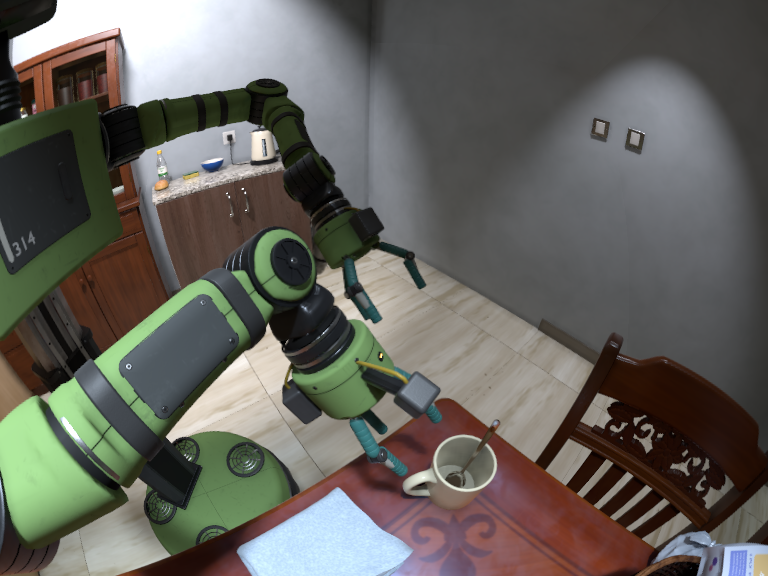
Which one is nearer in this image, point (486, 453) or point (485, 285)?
point (486, 453)

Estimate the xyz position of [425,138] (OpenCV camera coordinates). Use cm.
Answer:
(28.4, -102.4, 196.1)

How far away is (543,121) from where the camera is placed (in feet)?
4.29

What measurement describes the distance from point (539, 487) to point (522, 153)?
160.8 centimetres

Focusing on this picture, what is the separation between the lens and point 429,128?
189.9 cm

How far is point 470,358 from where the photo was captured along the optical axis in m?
1.61

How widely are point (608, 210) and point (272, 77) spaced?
7.033ft

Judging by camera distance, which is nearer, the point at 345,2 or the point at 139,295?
the point at 139,295

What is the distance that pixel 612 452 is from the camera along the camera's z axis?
0.37 metres

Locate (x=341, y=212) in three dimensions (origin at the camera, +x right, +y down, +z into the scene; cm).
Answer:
(-5.7, -10.2, 41.2)

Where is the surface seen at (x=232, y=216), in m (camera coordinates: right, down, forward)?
(-0.829, -0.391, 1.544)

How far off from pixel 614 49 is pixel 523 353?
1.68 m

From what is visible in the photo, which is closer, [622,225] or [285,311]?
[285,311]

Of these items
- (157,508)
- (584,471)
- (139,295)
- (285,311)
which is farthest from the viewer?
(139,295)

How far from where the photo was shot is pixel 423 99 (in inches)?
72.03

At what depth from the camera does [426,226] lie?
7.478ft

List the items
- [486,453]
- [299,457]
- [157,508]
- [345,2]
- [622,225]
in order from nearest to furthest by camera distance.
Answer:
[486,453], [157,508], [299,457], [622,225], [345,2]

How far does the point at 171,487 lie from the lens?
25.19 inches

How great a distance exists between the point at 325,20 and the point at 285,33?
0.33 m

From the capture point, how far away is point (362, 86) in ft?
6.91

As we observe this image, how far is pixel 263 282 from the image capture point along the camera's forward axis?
20.4 centimetres

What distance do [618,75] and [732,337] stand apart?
1.35 m

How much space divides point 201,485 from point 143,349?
0.99 metres
